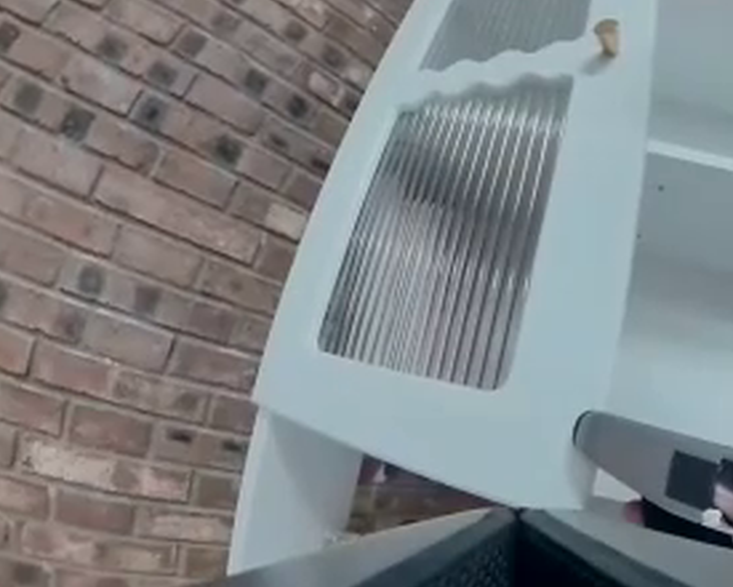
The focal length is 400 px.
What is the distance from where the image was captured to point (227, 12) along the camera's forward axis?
60.2 cm

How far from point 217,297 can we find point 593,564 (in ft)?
1.976

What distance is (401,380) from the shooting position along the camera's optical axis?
27.9cm

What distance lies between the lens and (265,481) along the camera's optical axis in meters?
0.380

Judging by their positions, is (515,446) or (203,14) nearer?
(515,446)

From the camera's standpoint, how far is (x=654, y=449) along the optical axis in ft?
0.423

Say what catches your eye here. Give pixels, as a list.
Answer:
- small knob [611, 41]
- cabinet door [577, 292]

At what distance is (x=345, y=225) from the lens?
0.384 m

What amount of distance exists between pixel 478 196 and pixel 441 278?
7.7 cm

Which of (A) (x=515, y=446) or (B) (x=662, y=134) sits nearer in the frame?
(A) (x=515, y=446)

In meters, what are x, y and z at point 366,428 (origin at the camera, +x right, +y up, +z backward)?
(-0.003, -0.094, -0.283)

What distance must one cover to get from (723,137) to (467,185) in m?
0.546

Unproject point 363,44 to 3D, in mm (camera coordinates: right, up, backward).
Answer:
(-31, 460, -711)

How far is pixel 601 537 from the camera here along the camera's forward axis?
0.074 metres

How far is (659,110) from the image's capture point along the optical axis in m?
0.534

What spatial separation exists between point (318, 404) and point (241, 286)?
0.332 metres

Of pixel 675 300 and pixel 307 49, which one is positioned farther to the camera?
pixel 307 49

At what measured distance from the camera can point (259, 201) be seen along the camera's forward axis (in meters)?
0.635
